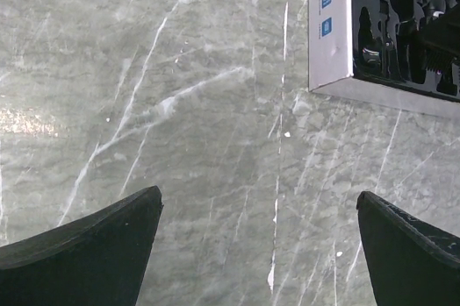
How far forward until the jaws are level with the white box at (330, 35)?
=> 22.4 cm.
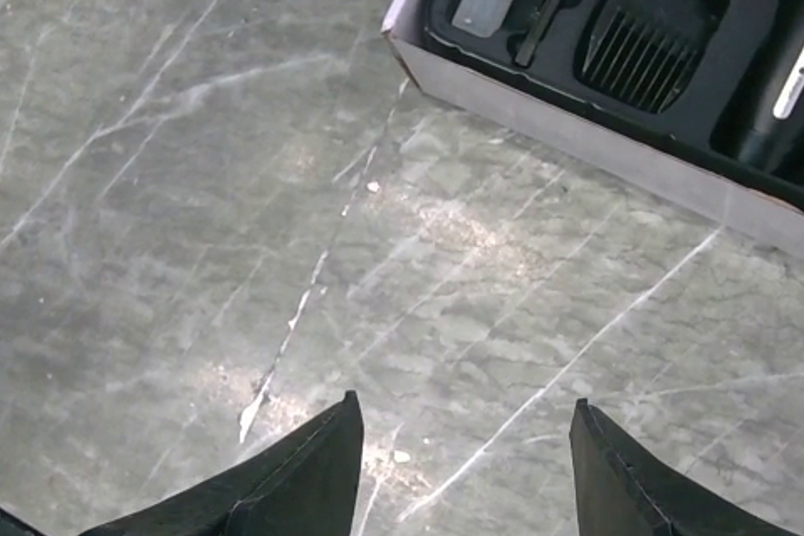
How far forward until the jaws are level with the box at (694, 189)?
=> 15.7 cm.
